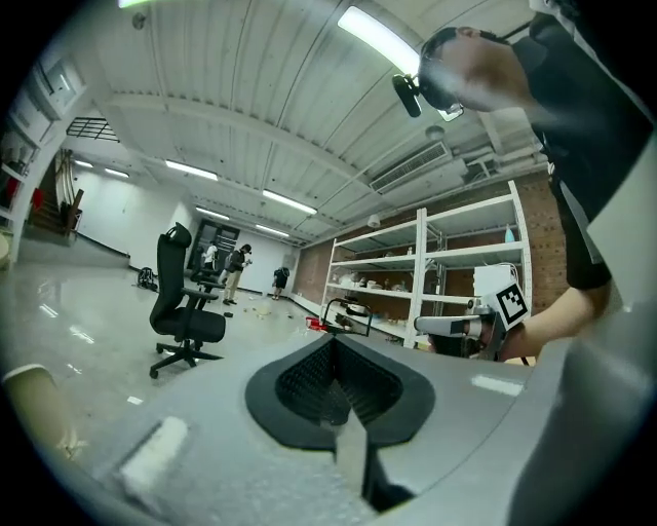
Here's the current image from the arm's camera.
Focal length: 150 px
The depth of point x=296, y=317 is 388.6cm.
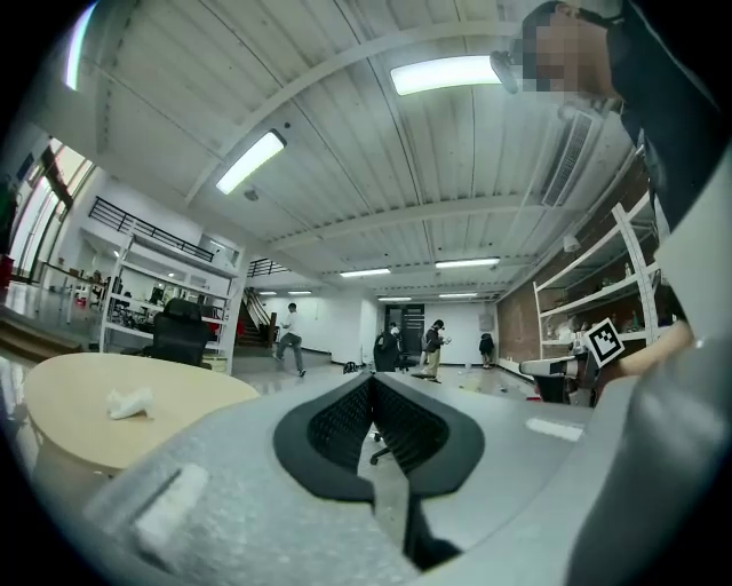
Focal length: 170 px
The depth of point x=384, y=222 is 243.0cm.
